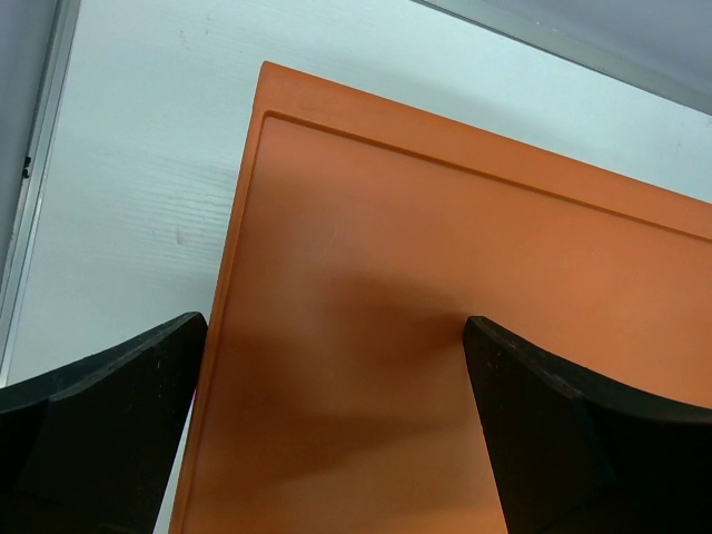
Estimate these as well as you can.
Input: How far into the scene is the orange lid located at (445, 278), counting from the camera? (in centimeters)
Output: It's about 14.7 cm away.
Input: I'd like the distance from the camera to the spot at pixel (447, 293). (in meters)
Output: Estimated at 0.147 m.
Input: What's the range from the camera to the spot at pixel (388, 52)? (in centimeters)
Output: Roughly 37.7 cm.
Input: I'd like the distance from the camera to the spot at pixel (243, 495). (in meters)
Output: I'd say 0.133 m.
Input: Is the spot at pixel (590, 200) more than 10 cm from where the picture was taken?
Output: yes
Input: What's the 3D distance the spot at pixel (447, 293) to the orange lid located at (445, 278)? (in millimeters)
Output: Best guess: 5 mm.
